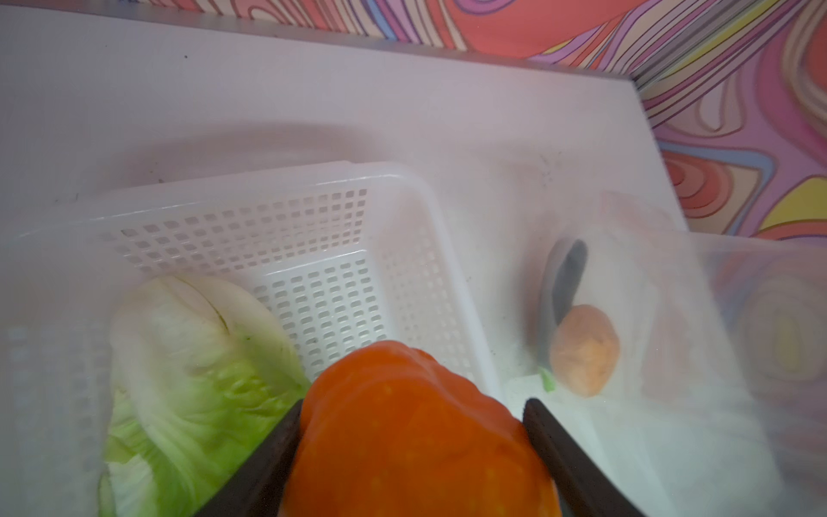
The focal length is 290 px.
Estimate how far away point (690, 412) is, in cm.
42.6
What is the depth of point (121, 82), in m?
0.273
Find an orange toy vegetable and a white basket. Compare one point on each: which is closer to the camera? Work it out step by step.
Orange toy vegetable: pixel (411, 446), depth: about 6.1 cm
White basket: pixel (328, 238), depth: about 26.9 cm
Comparison: 6.1 < 26.9
Answer: orange toy vegetable
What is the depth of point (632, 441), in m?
0.378
